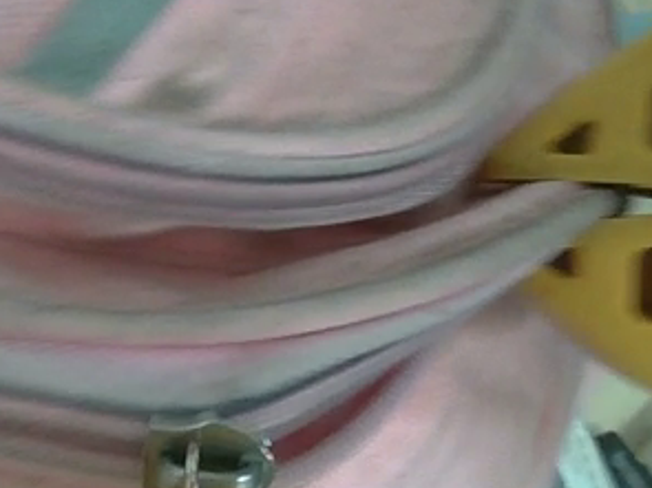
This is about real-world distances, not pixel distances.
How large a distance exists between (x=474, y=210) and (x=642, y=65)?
2.9 centimetres

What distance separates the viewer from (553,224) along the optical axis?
0.123m

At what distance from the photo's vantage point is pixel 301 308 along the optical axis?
0.092 metres

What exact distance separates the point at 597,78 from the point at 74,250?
75mm

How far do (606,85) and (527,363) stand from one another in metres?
0.042

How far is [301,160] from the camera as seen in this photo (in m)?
0.098

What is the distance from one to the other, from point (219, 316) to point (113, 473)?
0.071ft

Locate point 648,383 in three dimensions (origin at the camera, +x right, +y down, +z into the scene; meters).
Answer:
(0.043, 0.019, 0.125)

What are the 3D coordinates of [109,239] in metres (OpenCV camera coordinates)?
(-0.025, -0.001, 0.097)

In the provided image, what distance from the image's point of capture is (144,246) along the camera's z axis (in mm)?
98

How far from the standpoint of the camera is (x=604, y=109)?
0.125 meters

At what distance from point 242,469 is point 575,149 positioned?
0.071 meters

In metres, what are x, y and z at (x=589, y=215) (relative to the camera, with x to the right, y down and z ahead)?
(0.035, -0.004, 0.126)

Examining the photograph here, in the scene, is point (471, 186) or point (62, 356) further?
point (471, 186)

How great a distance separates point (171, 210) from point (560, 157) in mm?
59

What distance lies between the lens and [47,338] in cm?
8.3

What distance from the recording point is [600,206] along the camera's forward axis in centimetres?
12.6

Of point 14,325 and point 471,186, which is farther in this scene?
point 471,186

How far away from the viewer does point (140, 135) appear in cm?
9.0

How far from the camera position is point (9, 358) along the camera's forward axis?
0.082 m
